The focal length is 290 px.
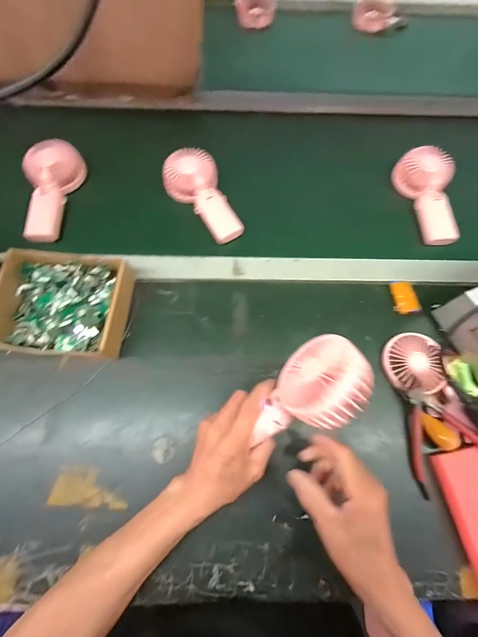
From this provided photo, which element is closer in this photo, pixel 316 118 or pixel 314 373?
pixel 314 373

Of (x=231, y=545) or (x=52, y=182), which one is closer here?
(x=231, y=545)

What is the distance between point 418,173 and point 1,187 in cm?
75.6

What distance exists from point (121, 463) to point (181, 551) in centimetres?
12.5

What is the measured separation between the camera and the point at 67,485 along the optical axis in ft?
1.172

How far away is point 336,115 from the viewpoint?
2.253 ft

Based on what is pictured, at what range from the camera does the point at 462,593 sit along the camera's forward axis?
1.098ft

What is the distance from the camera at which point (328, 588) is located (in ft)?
1.101

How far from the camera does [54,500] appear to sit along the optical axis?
0.352 m

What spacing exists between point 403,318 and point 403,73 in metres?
0.767

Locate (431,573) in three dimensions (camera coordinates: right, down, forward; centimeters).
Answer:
(22.5, 29.7, 34.1)

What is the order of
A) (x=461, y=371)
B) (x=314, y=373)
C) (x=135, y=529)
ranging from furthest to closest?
(x=461, y=371)
(x=135, y=529)
(x=314, y=373)

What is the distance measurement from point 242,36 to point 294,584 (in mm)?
1059

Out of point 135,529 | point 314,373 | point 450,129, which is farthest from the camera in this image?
point 450,129

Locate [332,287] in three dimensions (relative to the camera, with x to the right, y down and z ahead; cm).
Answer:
(14.6, -4.9, 45.7)

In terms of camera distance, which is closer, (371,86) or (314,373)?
(314,373)

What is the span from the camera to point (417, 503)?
0.368 meters

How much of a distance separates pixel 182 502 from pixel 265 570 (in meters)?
0.134

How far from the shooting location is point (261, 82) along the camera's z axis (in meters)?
0.784

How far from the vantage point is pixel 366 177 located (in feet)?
2.372

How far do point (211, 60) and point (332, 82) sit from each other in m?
0.328

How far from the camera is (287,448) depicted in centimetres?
38.7

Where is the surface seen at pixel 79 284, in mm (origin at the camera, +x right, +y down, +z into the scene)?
(-227, -49, 417)
